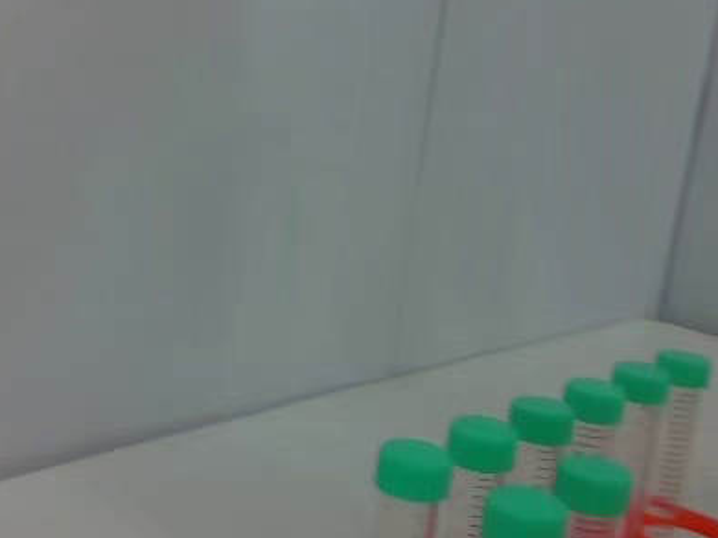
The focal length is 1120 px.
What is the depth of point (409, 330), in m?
0.76
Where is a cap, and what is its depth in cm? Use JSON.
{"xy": [525, 518], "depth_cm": 28.6}
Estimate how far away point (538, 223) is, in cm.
83.9
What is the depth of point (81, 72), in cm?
52.4
